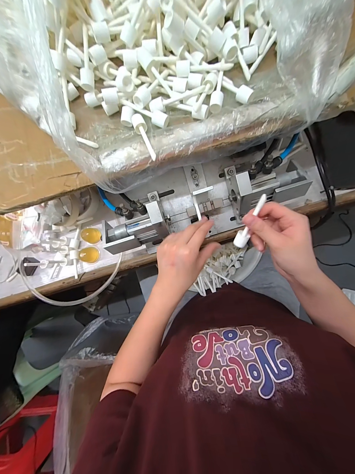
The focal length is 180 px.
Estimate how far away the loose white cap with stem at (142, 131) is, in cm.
25.8
